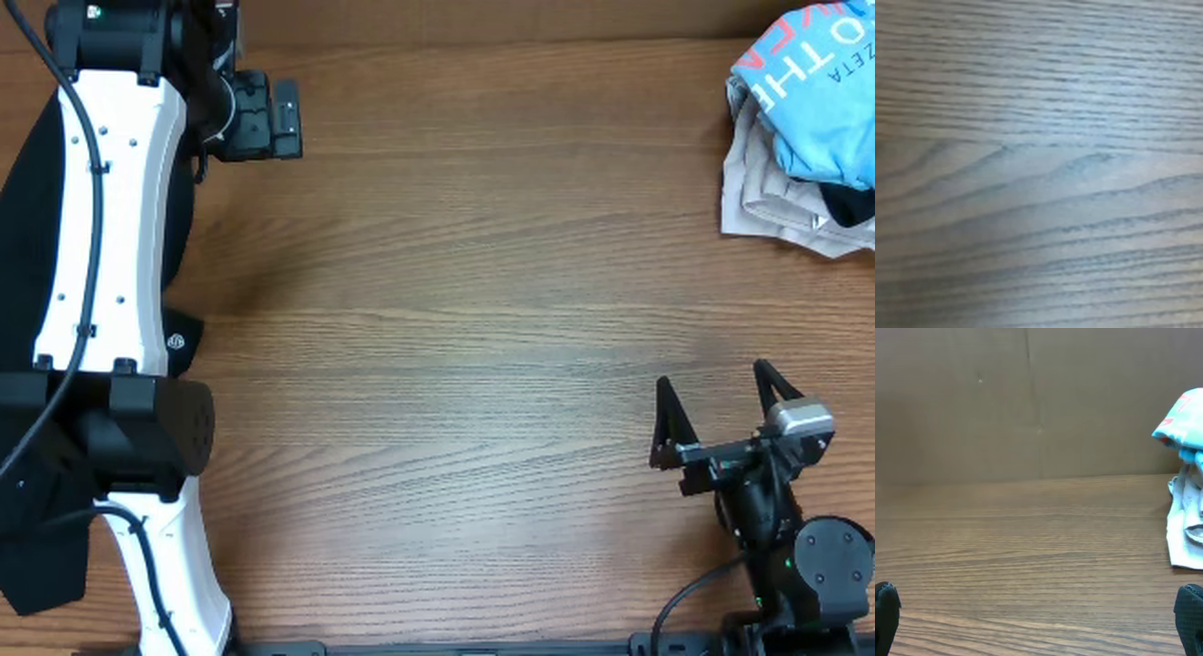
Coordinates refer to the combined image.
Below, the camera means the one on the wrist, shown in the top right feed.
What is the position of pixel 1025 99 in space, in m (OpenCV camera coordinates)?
(-0.008, -0.032, 0.313)

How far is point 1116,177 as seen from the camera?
0.320 m

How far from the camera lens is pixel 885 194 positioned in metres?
0.306

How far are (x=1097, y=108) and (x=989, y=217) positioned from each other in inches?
3.09

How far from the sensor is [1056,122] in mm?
315

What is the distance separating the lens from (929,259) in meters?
0.310

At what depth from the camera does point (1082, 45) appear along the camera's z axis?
316 millimetres

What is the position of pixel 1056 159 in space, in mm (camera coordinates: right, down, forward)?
(9, -2, 316)

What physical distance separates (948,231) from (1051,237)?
0.176ft

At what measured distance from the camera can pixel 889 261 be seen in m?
0.307

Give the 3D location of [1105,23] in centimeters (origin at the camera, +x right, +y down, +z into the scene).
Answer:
(3.3, -7.0, 31.7)

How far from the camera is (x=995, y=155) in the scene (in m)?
0.312

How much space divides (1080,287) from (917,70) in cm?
14.1

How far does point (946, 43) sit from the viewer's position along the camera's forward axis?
0.308m

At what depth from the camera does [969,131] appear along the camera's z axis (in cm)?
31.0

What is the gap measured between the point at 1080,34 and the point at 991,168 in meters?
0.081
